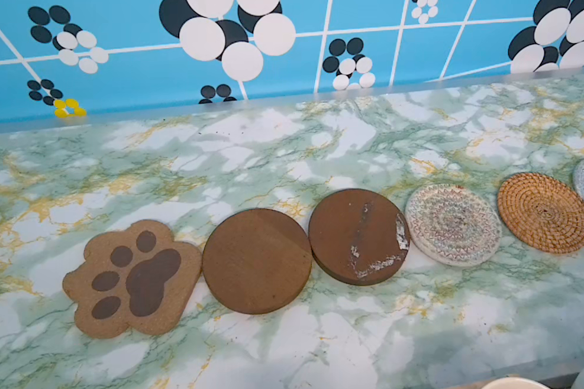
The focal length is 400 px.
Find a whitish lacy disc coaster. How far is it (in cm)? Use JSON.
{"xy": [452, 222], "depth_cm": 44.4}
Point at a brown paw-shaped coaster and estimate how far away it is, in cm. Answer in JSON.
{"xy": [129, 287], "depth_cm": 38.0}
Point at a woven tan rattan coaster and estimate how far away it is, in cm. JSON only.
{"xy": [544, 210], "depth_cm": 46.3}
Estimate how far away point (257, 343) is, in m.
0.36
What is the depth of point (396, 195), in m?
0.47
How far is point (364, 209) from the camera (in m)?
0.44
